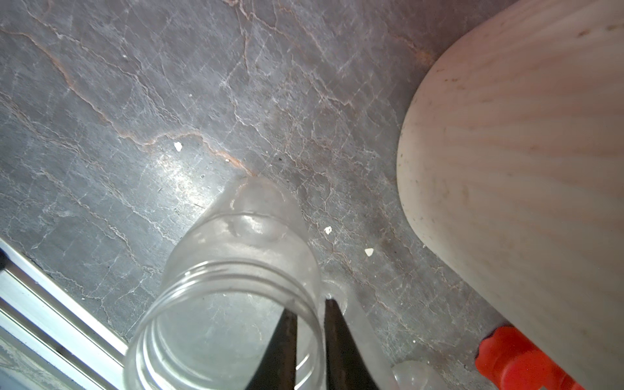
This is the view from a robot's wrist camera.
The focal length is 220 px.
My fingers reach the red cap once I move 22.0 centimetres right, 17.5 centimetres down and 7.5 centimetres forward.
